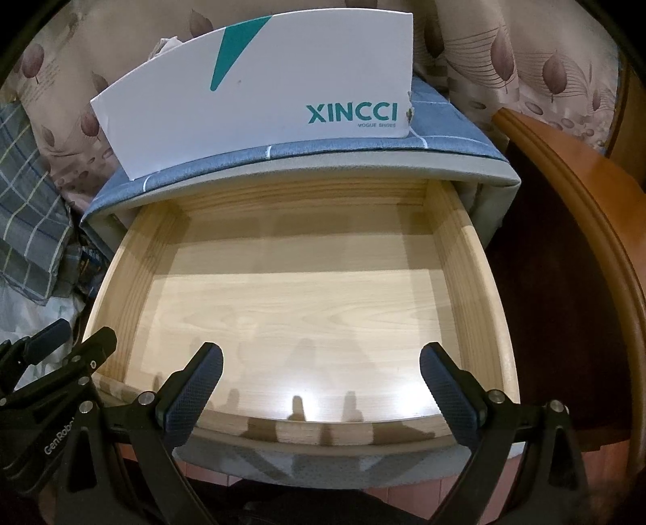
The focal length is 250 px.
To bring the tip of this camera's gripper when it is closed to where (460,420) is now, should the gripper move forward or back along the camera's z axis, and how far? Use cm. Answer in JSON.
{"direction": "back", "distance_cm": 6.8}

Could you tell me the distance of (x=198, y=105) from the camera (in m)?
0.146

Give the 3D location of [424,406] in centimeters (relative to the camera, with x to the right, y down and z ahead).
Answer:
(9.3, 12.0, 19.1)

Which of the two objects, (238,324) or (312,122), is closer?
(312,122)

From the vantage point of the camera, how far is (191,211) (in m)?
0.343

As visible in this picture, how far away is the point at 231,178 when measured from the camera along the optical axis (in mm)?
173

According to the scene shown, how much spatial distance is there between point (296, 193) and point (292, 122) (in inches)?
5.92

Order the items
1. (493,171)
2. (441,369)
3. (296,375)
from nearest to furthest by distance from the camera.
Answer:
(441,369) < (493,171) < (296,375)

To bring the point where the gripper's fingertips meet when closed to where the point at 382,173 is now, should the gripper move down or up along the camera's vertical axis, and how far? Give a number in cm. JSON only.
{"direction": "up", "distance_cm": 11.0}

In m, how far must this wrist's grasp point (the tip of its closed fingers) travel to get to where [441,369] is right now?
0.066

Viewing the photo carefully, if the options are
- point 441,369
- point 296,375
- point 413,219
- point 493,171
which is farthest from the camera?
point 413,219

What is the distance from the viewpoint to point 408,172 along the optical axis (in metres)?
0.162

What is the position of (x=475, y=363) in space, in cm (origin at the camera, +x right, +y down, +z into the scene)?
(13.2, 7.6, 17.7)

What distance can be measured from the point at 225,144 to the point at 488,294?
0.813ft

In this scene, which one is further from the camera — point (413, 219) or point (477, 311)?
point (413, 219)

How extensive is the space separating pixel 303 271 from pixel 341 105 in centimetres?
17.8

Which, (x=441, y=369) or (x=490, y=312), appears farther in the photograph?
(x=490, y=312)

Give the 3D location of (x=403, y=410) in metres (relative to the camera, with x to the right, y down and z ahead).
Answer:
(0.072, 0.122, 0.192)

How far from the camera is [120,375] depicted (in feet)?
0.686

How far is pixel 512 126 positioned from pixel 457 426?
0.931ft

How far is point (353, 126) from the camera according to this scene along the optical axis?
0.553 feet

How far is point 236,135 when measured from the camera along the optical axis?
173 millimetres

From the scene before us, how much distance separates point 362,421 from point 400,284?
14.5 cm

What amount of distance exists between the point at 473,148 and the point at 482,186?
0.042 m

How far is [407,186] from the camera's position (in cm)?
29.5

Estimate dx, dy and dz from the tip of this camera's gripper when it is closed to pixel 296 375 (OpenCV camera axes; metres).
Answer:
(-0.025, 0.057, 0.090)

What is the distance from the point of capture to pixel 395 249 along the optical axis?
28.3 cm
